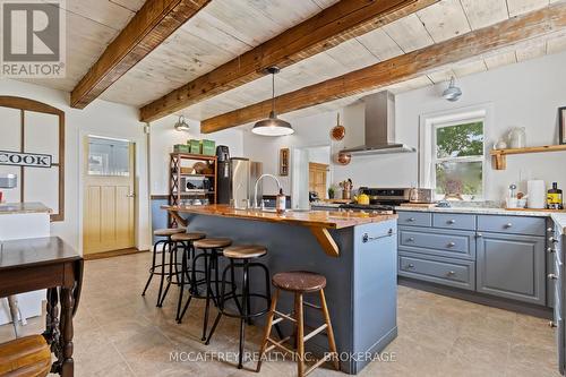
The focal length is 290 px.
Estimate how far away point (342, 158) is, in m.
4.773
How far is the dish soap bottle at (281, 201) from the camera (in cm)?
242.4
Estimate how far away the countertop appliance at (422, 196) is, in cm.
389.6
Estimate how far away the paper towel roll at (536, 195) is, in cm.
303.3
